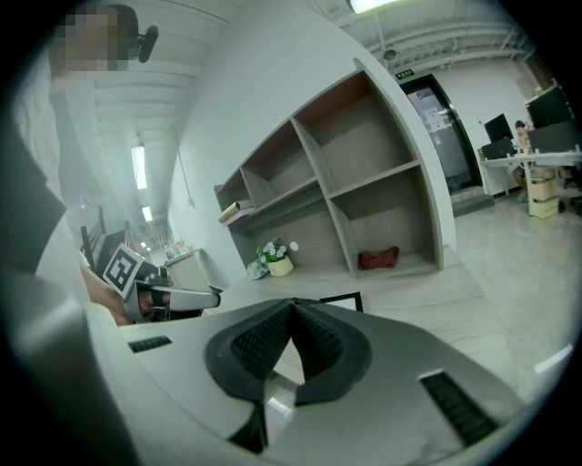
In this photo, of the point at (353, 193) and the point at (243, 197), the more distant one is the point at (243, 197).
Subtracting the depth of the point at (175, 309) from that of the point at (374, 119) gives eighteen centimetres.
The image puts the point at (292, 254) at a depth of seventy-one centimetres.
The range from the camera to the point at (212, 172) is ninety-eight centimetres.
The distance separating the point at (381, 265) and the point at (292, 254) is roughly forty-three centimetres.
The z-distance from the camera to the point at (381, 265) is thirty-nine centimetres.
